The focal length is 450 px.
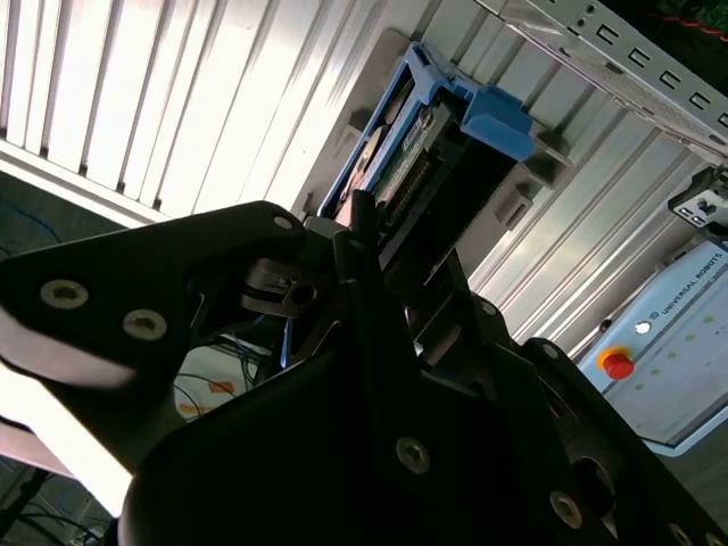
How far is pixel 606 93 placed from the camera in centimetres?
39.8

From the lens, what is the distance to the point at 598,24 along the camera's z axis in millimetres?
225

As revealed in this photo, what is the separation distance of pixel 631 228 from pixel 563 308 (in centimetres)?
11.6

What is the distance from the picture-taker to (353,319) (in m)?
0.090

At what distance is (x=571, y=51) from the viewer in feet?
0.959

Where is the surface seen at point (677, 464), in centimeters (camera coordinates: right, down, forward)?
(141.7, 87.6, 200.6)

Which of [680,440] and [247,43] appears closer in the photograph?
[247,43]

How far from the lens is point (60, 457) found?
0.235ft

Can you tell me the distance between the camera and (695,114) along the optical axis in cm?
24.4

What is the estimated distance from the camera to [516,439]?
7.9 centimetres

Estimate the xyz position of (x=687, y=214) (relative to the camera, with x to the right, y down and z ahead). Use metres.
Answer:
(0.236, -0.041, 0.323)

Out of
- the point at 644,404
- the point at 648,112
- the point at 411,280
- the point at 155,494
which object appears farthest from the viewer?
the point at 644,404

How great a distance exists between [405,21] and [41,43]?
0.325 metres

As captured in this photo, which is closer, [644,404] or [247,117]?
[247,117]

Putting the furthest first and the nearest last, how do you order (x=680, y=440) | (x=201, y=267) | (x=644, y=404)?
(x=680, y=440)
(x=644, y=404)
(x=201, y=267)

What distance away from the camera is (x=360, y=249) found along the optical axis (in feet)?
0.371

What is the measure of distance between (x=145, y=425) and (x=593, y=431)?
9.4cm

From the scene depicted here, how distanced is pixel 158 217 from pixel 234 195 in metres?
0.093

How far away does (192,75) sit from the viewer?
0.409 meters

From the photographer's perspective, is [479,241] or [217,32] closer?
[217,32]

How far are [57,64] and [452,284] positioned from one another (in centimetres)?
45.5

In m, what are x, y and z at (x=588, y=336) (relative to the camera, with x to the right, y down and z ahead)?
(0.274, 0.080, 0.543)

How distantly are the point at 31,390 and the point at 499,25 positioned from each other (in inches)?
16.36
